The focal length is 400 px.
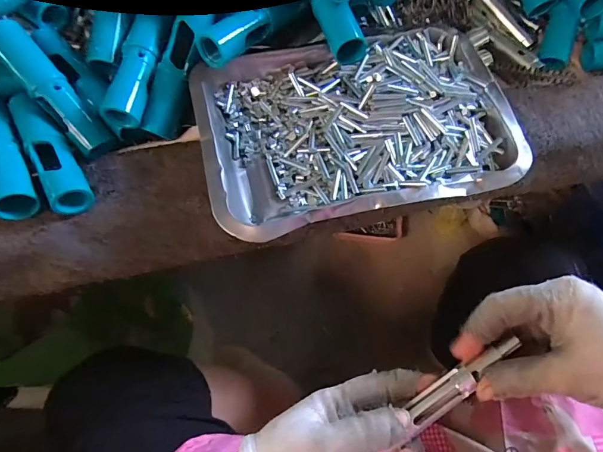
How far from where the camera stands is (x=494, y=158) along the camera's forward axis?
1.064 ft

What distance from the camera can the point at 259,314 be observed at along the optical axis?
92.0 centimetres

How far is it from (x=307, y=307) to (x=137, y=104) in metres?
0.644

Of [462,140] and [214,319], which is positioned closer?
[462,140]

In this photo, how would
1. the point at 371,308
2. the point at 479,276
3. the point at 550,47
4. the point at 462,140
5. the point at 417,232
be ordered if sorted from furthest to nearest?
the point at 417,232 → the point at 371,308 → the point at 479,276 → the point at 550,47 → the point at 462,140

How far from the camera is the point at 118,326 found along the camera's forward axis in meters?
0.660

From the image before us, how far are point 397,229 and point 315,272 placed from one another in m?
0.235

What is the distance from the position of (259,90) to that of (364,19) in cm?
13.5

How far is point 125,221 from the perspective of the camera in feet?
1.119

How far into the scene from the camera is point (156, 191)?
34.3 centimetres

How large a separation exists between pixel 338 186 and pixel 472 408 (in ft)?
0.940

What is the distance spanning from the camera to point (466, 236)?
37.58 inches

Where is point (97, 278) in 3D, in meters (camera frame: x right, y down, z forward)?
(-0.172, 0.045, 0.354)

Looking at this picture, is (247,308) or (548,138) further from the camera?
(247,308)

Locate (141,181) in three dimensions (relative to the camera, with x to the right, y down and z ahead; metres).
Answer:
(-0.134, -0.038, 0.350)

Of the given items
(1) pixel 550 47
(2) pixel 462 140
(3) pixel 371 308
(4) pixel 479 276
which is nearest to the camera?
(2) pixel 462 140

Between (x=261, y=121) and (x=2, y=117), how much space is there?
0.702 feet

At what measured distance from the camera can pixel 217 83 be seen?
359 millimetres

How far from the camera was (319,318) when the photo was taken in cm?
87.5

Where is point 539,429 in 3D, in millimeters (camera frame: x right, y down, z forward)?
(231, 197, 368)

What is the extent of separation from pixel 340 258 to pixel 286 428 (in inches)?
27.83

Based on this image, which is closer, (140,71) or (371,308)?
(140,71)

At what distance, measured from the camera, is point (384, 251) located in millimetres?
945
